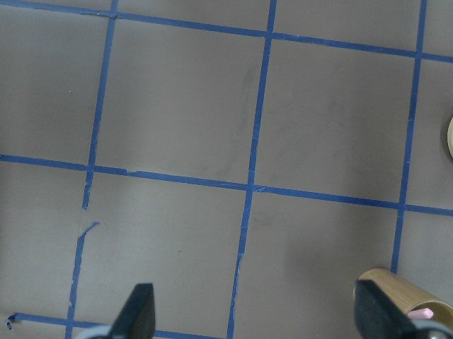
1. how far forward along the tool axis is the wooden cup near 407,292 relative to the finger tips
23.9cm
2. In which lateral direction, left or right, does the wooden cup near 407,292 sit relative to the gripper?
right
